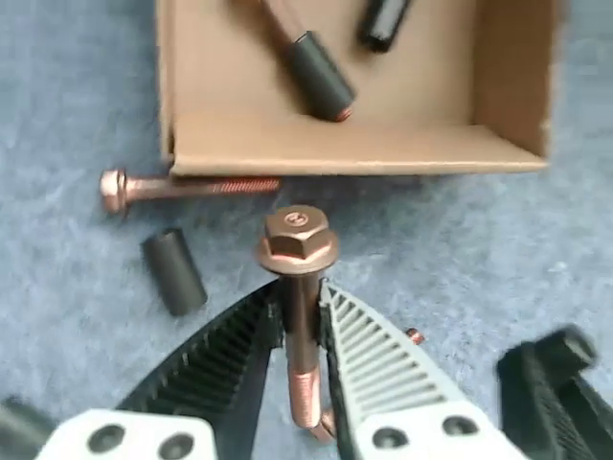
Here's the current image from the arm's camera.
Operator: Depth of the loose sleeve at pixel <174, 271> from the viewer? [cm]
Robot: 18.5cm
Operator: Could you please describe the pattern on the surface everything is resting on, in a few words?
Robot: Mottled blue-grey
Operator: Would you say the cardboard box at pixel <354, 153> or the copper bolt at pixel <298, 251> is farther from the camera?
Robot: the cardboard box
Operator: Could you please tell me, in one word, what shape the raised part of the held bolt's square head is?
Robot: Hexagonal
Operator: Estimate depth: point <159, 200>. [cm]
Robot: 19.1cm
Operator: Please report the distance between the lens and point <78, 168>. [cm]
Robot: 18.0cm
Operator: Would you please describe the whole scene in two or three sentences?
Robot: A gripper with ribbed fingers, one dark and one pale, holds a copper-coloured bolt upright over a blue-grey surface. Another bolt and a black cylinder lie nearby, and more dark objects are at the lower right. At the top, an open cardboard box holds black cylindrical pieces, one of them with a copper-coloured rod through it.
